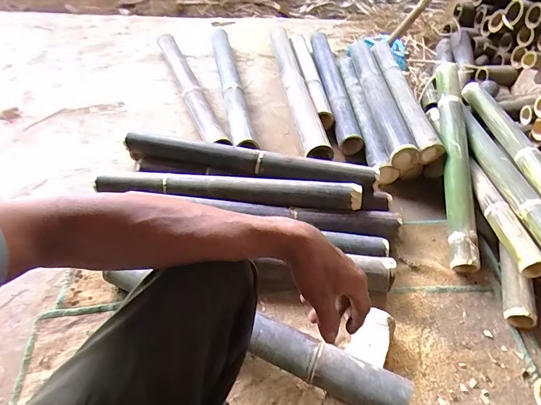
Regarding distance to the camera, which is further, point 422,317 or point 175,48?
point 175,48

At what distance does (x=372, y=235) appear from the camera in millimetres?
871

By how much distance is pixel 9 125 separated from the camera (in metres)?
1.113

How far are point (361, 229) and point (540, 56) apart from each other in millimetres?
759

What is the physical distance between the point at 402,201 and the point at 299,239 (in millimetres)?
707

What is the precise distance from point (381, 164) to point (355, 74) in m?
0.465

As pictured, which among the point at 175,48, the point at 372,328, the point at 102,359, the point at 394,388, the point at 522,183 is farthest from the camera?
the point at 175,48

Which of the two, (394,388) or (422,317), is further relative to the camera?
(422,317)

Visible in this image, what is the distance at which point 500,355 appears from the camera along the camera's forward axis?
738mm

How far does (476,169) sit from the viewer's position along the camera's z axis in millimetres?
946

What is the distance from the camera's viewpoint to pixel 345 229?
87.3cm

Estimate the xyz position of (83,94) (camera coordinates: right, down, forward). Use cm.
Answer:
(-61.5, -35.6, 124.3)

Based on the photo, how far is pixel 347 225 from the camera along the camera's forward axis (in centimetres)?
87.3

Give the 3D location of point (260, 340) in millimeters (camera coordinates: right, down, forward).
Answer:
(-17, 239, 650)

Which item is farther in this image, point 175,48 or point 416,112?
point 175,48

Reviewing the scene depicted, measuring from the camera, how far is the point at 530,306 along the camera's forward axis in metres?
0.751

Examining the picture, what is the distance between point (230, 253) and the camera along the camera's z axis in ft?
1.267

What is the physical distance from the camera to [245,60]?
4.653ft

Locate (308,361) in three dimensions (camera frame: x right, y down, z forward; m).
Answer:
(0.064, 0.266, 0.625)

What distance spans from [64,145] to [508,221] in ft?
3.842

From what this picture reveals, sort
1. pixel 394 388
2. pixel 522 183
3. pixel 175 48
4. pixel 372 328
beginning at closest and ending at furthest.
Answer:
pixel 394 388 → pixel 372 328 → pixel 522 183 → pixel 175 48

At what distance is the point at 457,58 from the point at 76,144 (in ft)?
4.520

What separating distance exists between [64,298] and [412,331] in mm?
712
